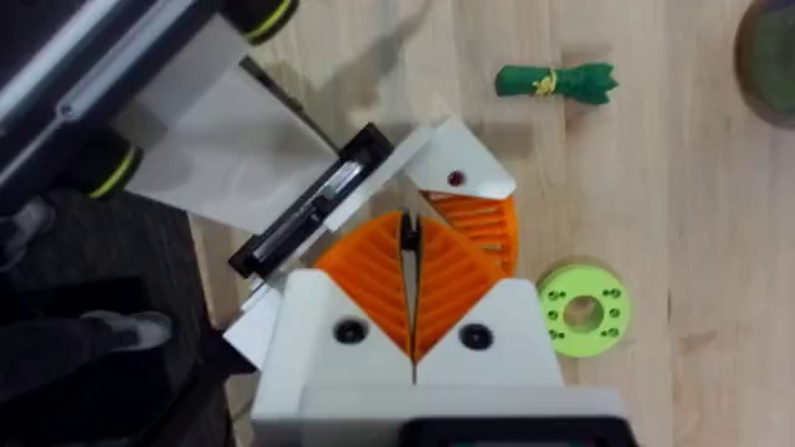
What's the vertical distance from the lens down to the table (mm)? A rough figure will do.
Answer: 419 mm
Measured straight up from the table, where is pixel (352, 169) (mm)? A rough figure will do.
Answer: 198 mm
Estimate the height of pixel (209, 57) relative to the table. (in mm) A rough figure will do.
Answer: 283 mm
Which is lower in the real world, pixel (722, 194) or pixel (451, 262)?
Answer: pixel (722, 194)
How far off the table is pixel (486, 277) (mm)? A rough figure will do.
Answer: 295 mm
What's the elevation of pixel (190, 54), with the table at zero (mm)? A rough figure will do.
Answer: 287 mm
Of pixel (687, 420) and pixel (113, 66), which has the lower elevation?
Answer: pixel (687, 420)
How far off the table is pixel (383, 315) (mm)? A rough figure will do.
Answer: 306 mm
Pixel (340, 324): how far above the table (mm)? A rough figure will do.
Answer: 314 mm
